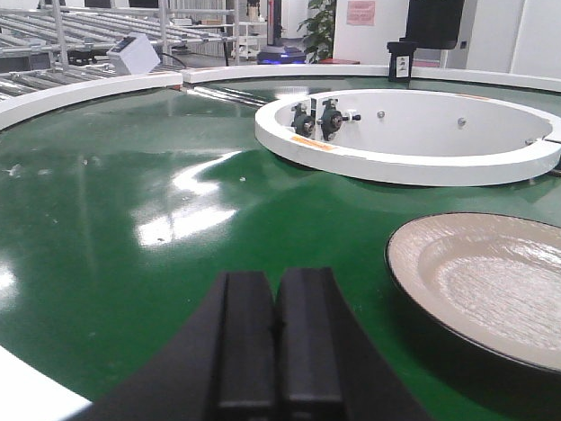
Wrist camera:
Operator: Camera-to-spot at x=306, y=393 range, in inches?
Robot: 2.9 in
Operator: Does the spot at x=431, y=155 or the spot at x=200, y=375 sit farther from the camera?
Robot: the spot at x=431, y=155
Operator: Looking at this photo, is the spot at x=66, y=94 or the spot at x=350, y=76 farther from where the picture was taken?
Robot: the spot at x=350, y=76
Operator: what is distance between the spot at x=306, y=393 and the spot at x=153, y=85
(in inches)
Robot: 50.6 in
